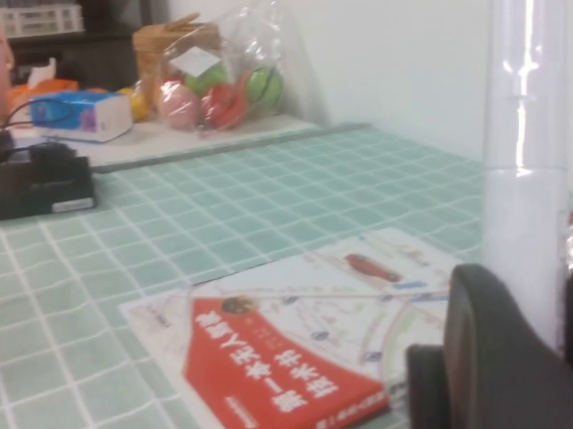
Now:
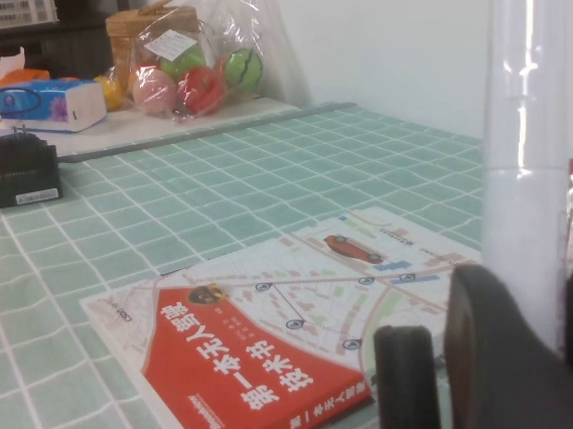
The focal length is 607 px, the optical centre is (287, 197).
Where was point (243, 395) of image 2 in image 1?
[274, 398]
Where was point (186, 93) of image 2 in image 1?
[210, 108]
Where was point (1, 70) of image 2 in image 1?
[32, 80]
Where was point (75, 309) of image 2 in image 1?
[114, 314]
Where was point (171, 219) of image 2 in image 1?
[199, 231]
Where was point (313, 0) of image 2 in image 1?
[335, 24]
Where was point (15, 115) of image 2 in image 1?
[46, 124]
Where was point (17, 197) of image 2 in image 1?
[54, 206]
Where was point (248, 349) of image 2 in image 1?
[277, 357]
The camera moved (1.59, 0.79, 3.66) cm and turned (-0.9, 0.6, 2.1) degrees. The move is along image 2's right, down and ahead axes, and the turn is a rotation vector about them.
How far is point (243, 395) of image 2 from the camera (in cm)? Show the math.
Match in image 1: (274, 398)
Lens distortion: small
With the camera's turn undone = (274, 398) rotated by (0.9, -0.6, -2.1) degrees = (275, 388)
Parallax in x = 275 - 243 = 32 px
Pixels from centre = 275 - 287 = -12 px
Depth = (focal length * move right - pixels from centre * move ahead) / parallax = (607 * 1.59 - (-12) * 3.66) / 32 = (965.13 - (-43.92)) / 32 = 1009.05 / 32 = 31.5 cm
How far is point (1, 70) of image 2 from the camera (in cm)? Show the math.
Match in image 1: (32, 80)
Lens distortion: small
With the camera's turn undone = (32, 80) rotated by (0.9, -0.6, -2.1) degrees = (19, 79)
Parallax in x = 19 - 1 = 18 px
Pixels from centre = 19 - 287 = -268 px
Depth = (focal length * move right - pixels from centre * move ahead) / parallax = (607 * 1.59 - (-268) * 3.66) / 18 = (965.13 - (-980.88)) / 18 = 1946.01 / 18 = 108.1 cm
